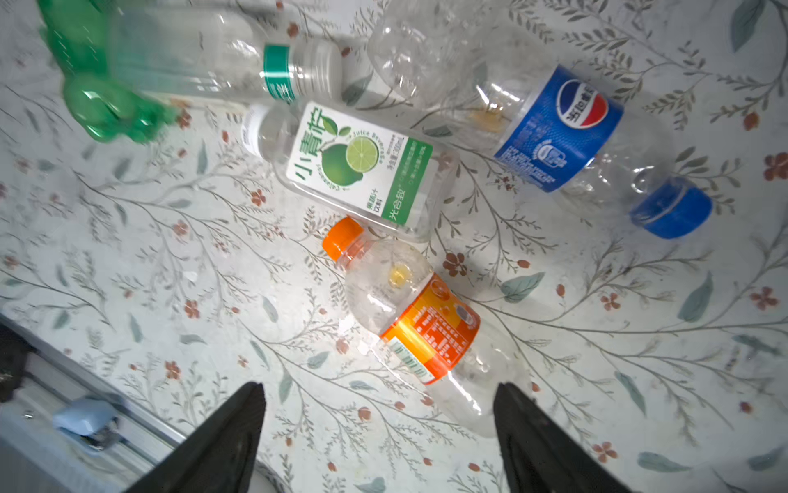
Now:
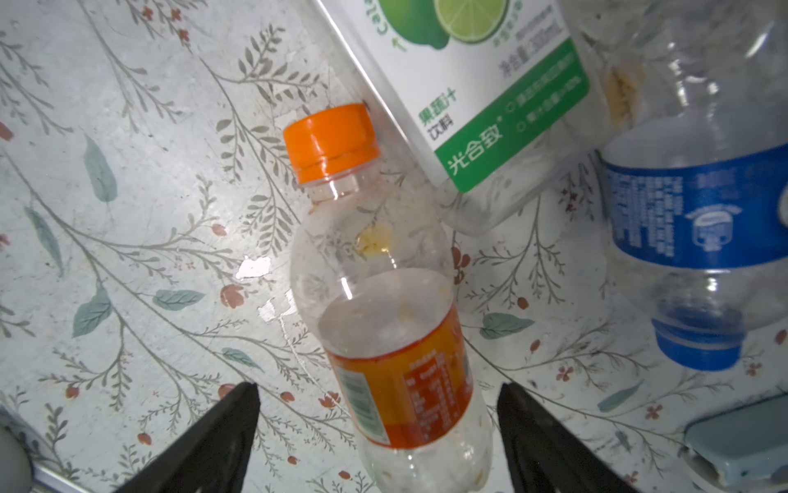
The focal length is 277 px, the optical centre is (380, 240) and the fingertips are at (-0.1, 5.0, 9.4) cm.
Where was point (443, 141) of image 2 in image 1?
[382, 210]
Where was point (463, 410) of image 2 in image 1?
[471, 340]
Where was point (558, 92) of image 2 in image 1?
[418, 158]
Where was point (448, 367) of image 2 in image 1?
[441, 314]
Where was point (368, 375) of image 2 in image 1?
[398, 336]
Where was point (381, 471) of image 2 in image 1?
[444, 402]
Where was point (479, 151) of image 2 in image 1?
[399, 203]
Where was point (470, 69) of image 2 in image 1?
[376, 177]
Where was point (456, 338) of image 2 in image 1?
[443, 298]
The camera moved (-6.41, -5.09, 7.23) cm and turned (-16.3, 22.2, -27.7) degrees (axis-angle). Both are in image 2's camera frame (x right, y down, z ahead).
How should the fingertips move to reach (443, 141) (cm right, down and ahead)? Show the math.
Same point in image 1: (382, 210)
Lens distortion: small
Without the rotation = (382, 210) rotated by (16.3, -22.2, 27.7) degrees = (306, 100)
Parallax in x = 306 − 443 = -137 px
Pixels from centre = 306 − 380 = -74 px
Depth = (focal length × move right − pixels from centre × move ahead) ÷ parallax = (277 × (-6.41) − (-74) × 7.23) ÷ (-137) = (-1775.57 − (-535.02)) ÷ (-137) = -1240.55 ÷ (-137) = 9.1 cm
Right of the camera ≈ 2.1 cm
Down from the camera ≈ -3.0 cm
From the fingertips = (right, down, depth) − fingertips = (2.1, -3.0, 9.1) − (-0.1, 5.0, 9.4) = (2.2, -8.0, -0.3) cm
Would closing now pinch that exact spot? no
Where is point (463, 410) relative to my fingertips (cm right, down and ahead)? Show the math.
Same point in image 1: (471, 340)
Lens distortion: small
Without the rotation = (471, 340) rotated by (16.3, -22.2, 27.7) degrees = (328, 261)
Parallax in y = 261 − 410 = -149 px
Pixels from centre = 261 − 240 = 21 px
Depth = (focal length × move down − pixels from centre × move ahead) ÷ parallax = (277 × (-5.09) − 21 × 7.23) ÷ (-149) = (-1409.93 − 151.83) ÷ (-149) = -1561.76 ÷ (-149) = 10.5 cm
Right of the camera ≈ 3.2 cm
Down from the camera ≈ 6.1 cm
From the fingertips = (right, down, depth) − fingertips = (3.2, 6.1, 10.5) − (-0.1, 5.0, 9.4) = (3.3, 1.1, 1.1) cm
Would closing now pinch that exact spot? maybe
